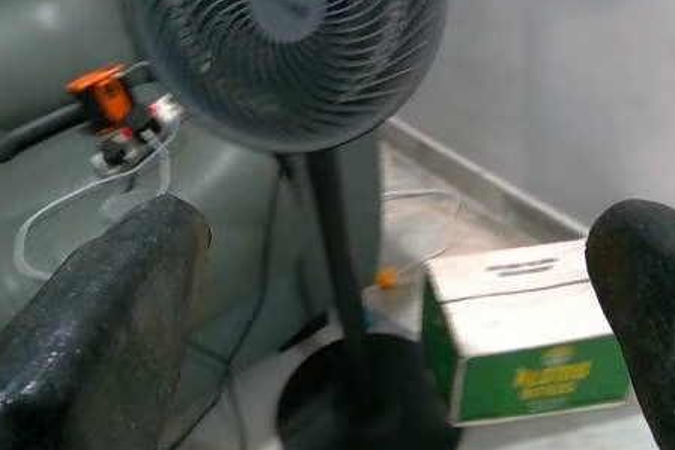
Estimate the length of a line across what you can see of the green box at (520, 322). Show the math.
Physical span ≈ 25.2 cm
Endpoints: (510, 249), (533, 416)
Span in pixels = √((533 - 510)² + (416 - 249)²) = 169 px
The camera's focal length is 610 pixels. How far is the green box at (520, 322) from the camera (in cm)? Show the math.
Depth = focal length × physical span / span in pixels = 610 × 25.2 / 169 = 91.0 cm
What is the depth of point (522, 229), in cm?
126.1
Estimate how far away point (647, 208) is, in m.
0.090
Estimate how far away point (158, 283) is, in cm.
8.0
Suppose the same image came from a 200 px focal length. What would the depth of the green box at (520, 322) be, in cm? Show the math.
Depth = focal length × physical span / span in pixels = 200 × 25.2 / 169 = 29.8 cm
